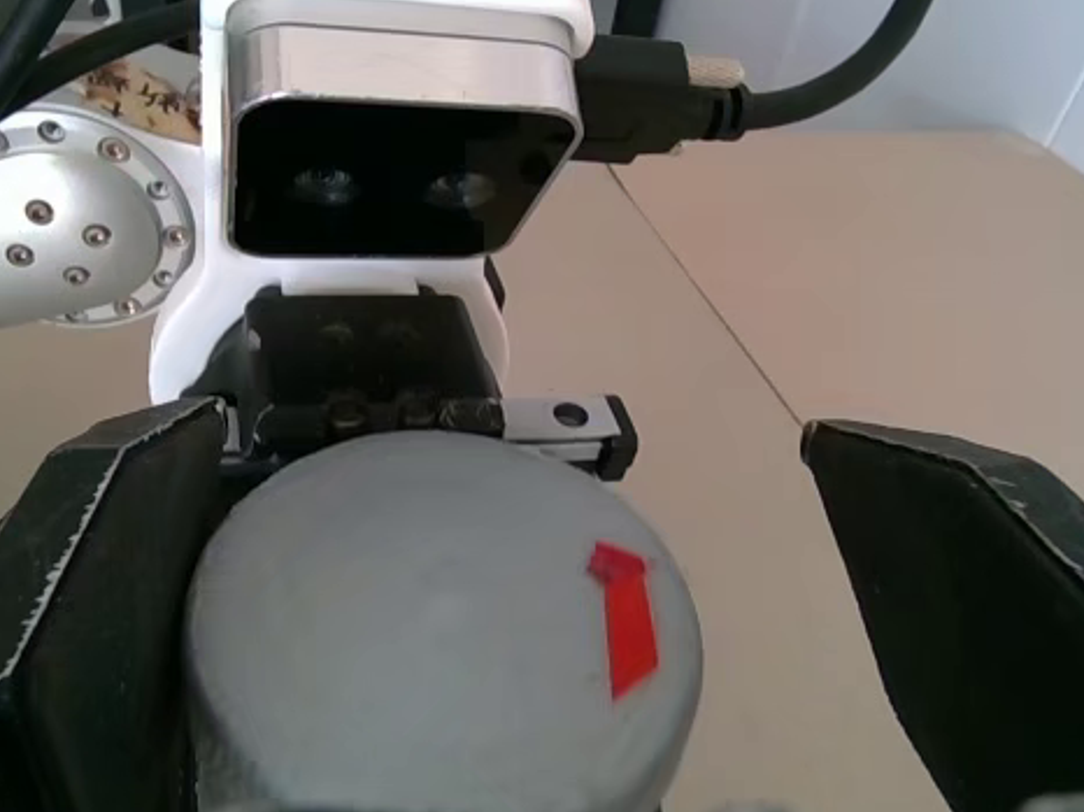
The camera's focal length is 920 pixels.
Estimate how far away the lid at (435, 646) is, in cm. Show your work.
Physical span ≈ 4.5 cm
Opposite edges: (192, 596), (698, 701)
Span in pixels = √((698 − 192)² + (701 − 596)²) = 517 px
Depth = focal length × physical span ÷ span in pixels = 920 × 4.5 ÷ 517 = 8.0 cm
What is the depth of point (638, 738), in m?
0.075
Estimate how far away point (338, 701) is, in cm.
7.5
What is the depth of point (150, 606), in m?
0.074
